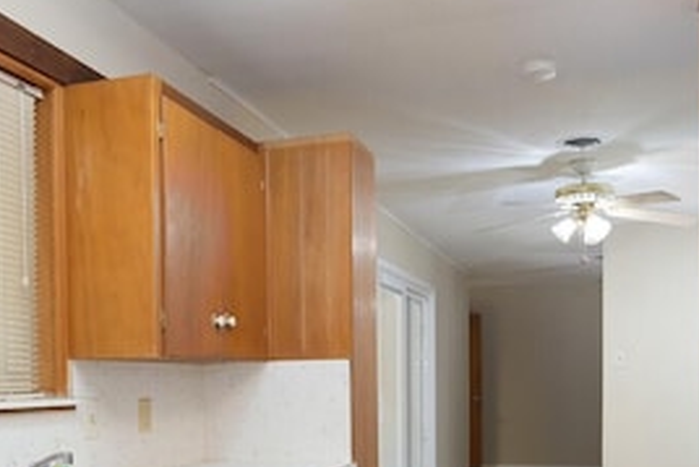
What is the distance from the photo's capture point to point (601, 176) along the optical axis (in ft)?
15.3

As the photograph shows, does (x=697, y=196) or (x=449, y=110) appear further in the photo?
(x=697, y=196)

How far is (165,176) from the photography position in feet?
7.48

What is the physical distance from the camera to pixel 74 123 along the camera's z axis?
7.60ft

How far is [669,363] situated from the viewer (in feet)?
18.6

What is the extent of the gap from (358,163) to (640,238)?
358 centimetres

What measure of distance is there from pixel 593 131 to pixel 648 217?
2.58 ft

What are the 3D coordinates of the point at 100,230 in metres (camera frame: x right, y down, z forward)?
(-0.71, 0.00, 2.24)

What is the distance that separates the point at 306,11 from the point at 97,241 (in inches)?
41.5

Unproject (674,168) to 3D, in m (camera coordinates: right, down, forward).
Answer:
(1.87, -0.35, 4.56)

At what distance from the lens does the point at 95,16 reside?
101 inches

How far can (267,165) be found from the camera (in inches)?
116

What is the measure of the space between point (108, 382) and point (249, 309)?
55cm

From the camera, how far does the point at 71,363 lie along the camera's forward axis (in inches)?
88.3

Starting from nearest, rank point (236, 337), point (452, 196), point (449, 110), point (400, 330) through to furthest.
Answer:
point (236, 337)
point (449, 110)
point (452, 196)
point (400, 330)

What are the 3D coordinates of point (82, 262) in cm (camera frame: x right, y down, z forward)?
(-77, 9, 224)

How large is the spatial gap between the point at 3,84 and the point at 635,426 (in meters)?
5.03

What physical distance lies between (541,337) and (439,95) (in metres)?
6.38

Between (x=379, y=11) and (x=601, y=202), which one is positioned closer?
(x=379, y=11)

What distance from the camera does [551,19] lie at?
2791 millimetres

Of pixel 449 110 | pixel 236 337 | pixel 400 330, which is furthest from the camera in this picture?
pixel 400 330

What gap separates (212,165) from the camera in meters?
2.55

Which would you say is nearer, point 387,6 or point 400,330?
point 387,6
